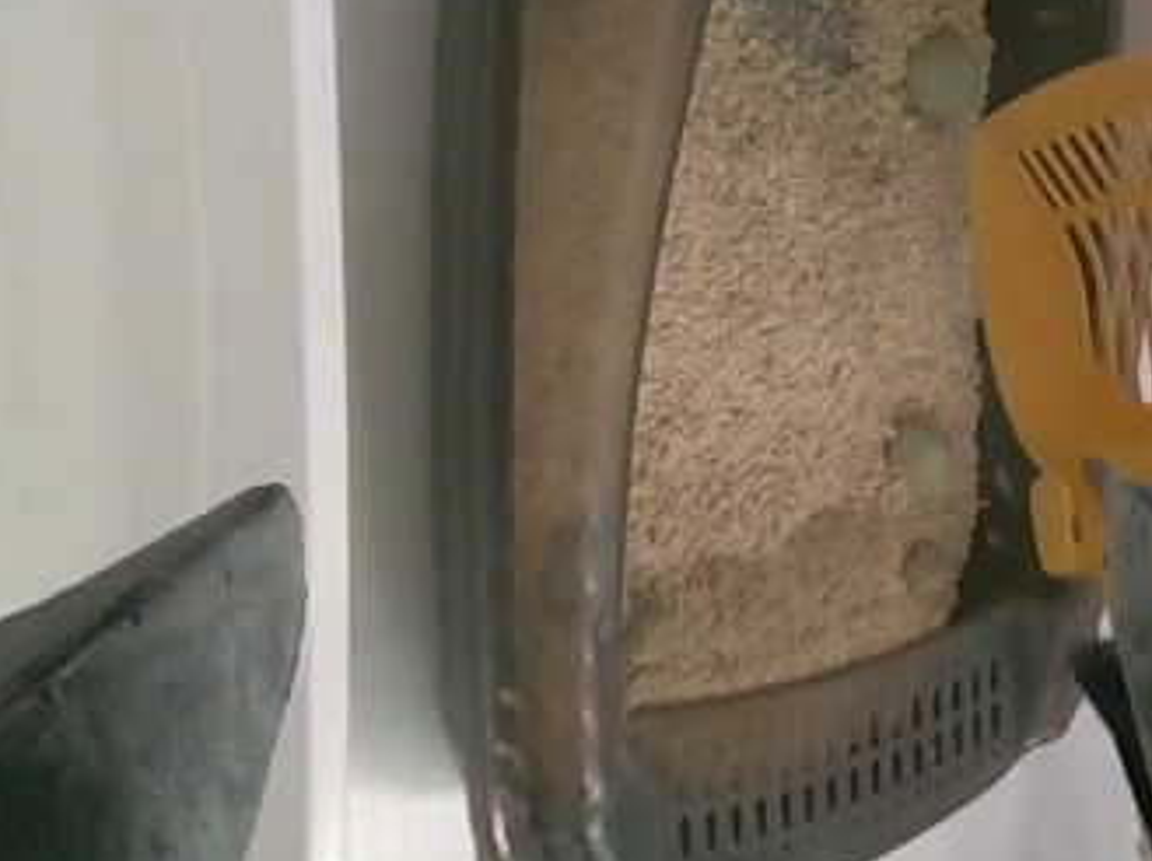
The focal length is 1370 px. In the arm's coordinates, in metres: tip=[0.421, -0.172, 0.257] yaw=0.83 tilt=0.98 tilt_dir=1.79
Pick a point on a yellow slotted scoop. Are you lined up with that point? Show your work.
Yellow slotted scoop: at (1104, 204)
Spot straight below the gripper: (82, 340)
Offset right in the picture ≈ 0.226 m
Offset up in the picture ≈ 0.028 m
Picture right, in the arm's axes = (cos(yaw), sin(yaw)) = (cos(0.83), sin(0.83)) = (0.675, 0.738)
Picture up, in the arm's axes = (-sin(yaw), cos(yaw)) = (-0.738, 0.675)
Move = offset right × picture right + offset up × picture up = 0.226 × (0.675, 0.738) + 0.028 × (-0.738, 0.675) = (0.132, 0.186) m
Target = tip + move = (0.421, -0.172) + (0.132, 0.186) = (0.553, 0.014) m
Length of the move = √(0.132² + 0.186²) = 0.228 m
Lined up (within 0.02 m)? 0.228 ≥ 0.02, so no
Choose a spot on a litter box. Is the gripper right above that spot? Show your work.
Litter box: at (628, 820)
Spot straight below the gripper: (82, 340)
Offset right in the picture ≈ 0.110 m
Offset up in the picture ≈ -0.132 m
Picture right, in the arm's axes = (cos(yaw), sin(yaw)) = (cos(0.83), sin(0.83)) = (0.675, 0.738)
Picture up, in the arm's axes = (-sin(yaw), cos(yaw)) = (-0.738, 0.675)
Move = offset right × picture right + offset up × picture up = 0.110 × (0.675, 0.738) + (-0.132) × (-0.738, 0.675) = (0.172, -0.008) m
Target = tip + move = (0.421, -0.172) + (0.172, -0.008) = (0.593, -0.180) m
Length of the move = √(0.172² + (-0.008)²) = 0.172 m
Lined up (within 0.02 m)? 0.172 ≥ 0.02, so no
